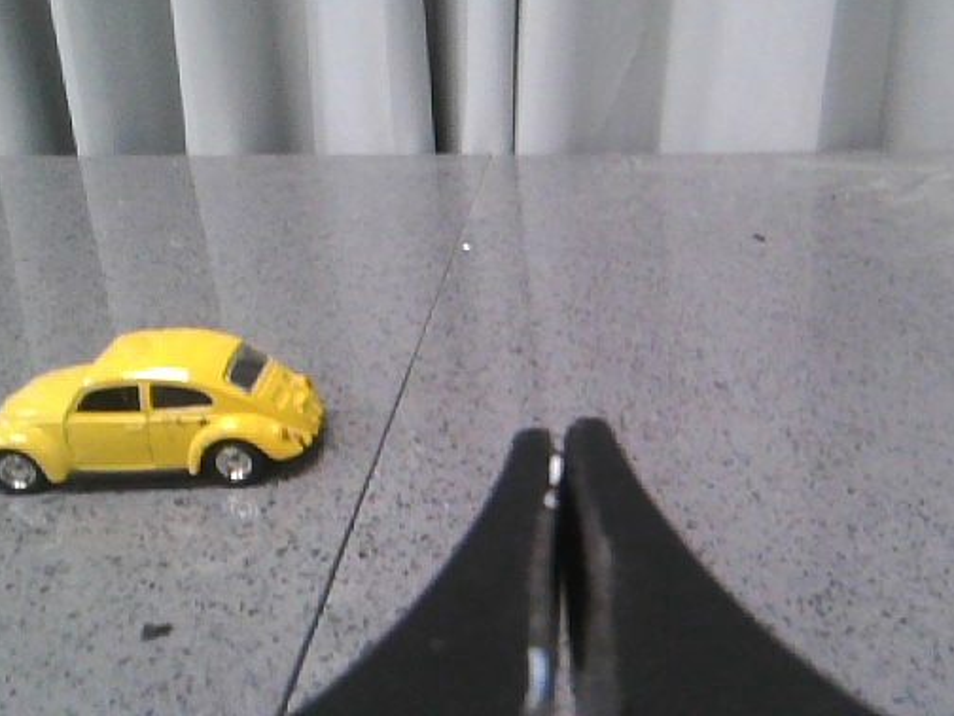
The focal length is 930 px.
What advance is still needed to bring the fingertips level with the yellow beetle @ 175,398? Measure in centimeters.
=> 16.4 cm from the fingertips.
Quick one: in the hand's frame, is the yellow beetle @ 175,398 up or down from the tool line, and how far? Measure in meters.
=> Move the gripper 0.082 m down.
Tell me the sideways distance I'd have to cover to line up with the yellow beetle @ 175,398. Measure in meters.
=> Maybe 0.125 m to the left.
